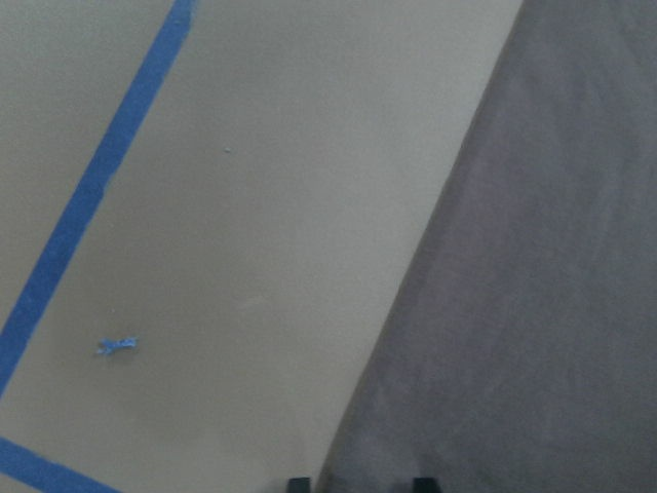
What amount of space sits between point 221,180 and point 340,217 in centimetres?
4.4

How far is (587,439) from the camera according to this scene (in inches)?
6.41

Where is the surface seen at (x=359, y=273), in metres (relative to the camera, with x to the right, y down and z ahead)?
(0.011, 0.009, 0.167)

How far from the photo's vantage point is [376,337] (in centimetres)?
16.4

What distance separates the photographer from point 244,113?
0.17 metres

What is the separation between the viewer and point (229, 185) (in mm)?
169

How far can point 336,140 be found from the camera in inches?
6.80

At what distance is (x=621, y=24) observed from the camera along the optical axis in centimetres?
18.3

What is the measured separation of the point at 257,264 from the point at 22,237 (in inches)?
3.20

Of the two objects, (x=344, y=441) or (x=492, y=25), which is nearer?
(x=344, y=441)

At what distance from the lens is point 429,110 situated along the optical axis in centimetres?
17.5

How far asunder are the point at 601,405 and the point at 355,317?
0.295 ft

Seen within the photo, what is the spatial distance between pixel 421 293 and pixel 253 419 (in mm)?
71

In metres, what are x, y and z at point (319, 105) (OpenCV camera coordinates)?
(-0.003, -0.053, 0.174)

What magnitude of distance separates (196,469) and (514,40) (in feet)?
0.63

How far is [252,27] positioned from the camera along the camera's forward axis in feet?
0.58

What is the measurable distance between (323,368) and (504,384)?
6.2 centimetres

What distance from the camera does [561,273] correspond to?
0.17 metres

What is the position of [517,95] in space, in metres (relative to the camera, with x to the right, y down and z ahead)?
(0.070, -0.057, 0.178)
